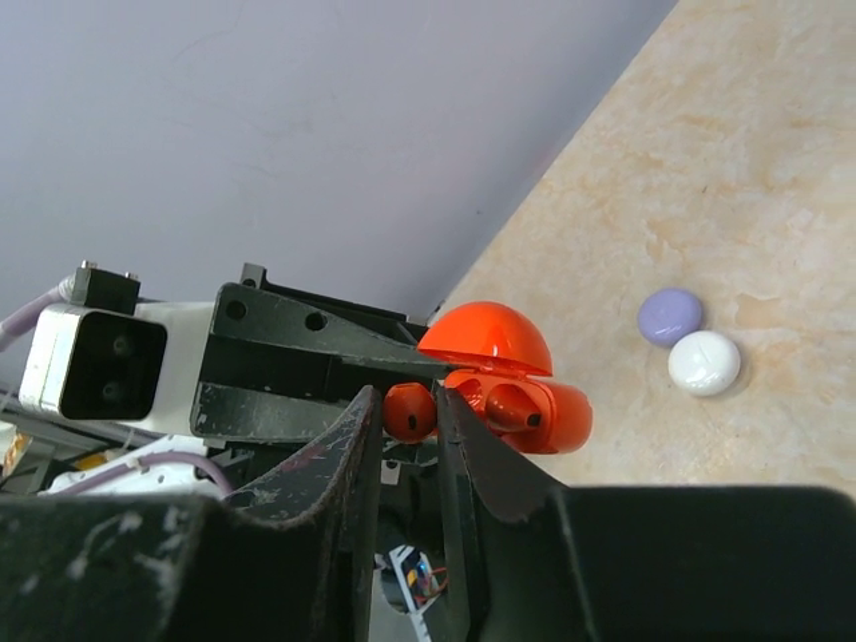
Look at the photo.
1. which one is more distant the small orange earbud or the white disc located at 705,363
The white disc.
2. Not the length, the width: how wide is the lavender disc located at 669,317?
Approximately 5 centimeters.
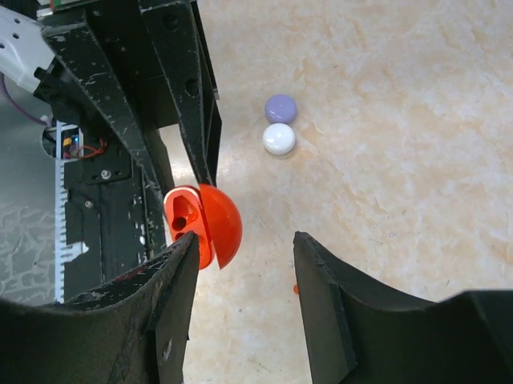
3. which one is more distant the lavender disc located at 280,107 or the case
The lavender disc.
